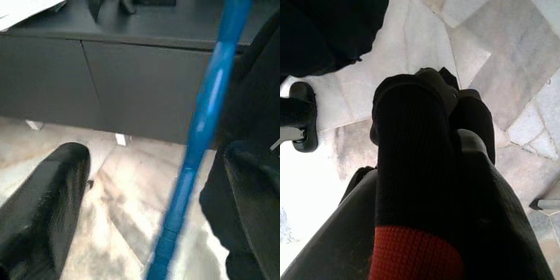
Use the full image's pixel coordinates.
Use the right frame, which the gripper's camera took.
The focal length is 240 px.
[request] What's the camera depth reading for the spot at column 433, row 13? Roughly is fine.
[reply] It's roughly 58 cm from the lens.
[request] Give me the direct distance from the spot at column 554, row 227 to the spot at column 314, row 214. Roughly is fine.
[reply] I get 71 cm.
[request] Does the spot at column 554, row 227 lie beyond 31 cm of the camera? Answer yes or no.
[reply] yes
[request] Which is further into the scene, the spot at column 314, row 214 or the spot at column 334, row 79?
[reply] The spot at column 314, row 214 is the more distant one.
